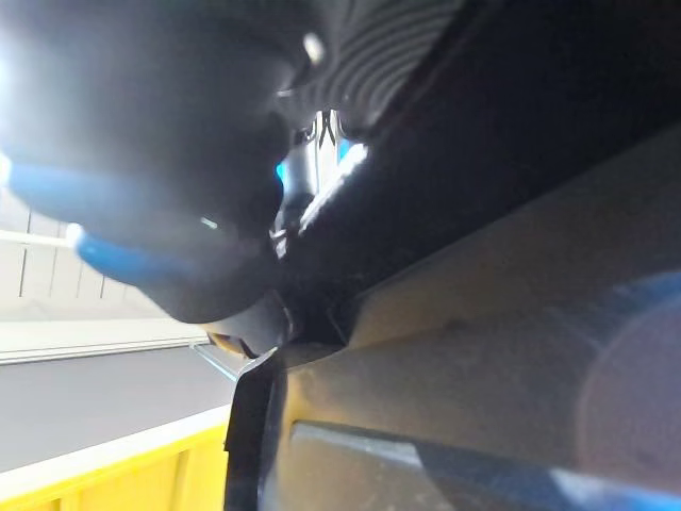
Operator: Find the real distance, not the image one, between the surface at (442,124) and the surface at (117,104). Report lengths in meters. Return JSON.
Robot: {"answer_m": 0.063}
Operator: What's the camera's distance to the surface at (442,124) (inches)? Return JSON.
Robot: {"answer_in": 2.8}
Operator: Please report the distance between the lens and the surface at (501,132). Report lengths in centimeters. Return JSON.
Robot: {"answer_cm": 6.8}
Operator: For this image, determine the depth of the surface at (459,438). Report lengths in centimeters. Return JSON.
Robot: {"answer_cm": 8.3}
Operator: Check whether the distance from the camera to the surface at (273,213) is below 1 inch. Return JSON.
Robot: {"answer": false}
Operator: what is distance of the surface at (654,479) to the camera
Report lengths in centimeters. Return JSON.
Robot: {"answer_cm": 5.1}
